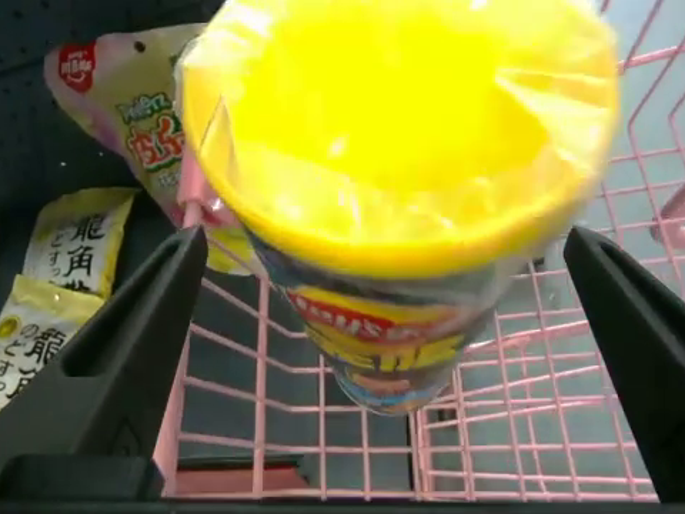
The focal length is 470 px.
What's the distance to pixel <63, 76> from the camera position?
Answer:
333mm
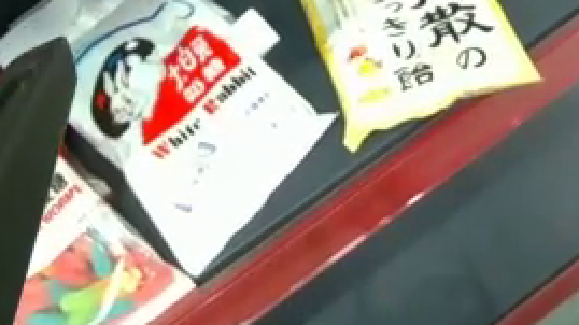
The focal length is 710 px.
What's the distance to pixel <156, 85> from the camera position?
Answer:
479mm
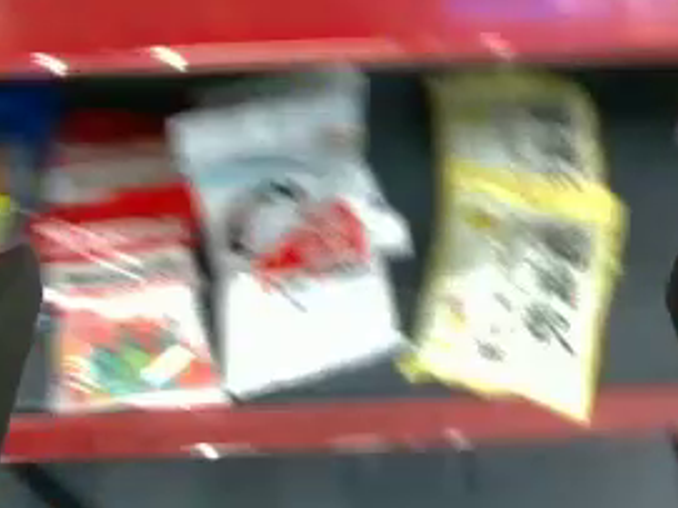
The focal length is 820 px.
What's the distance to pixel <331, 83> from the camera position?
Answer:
684mm
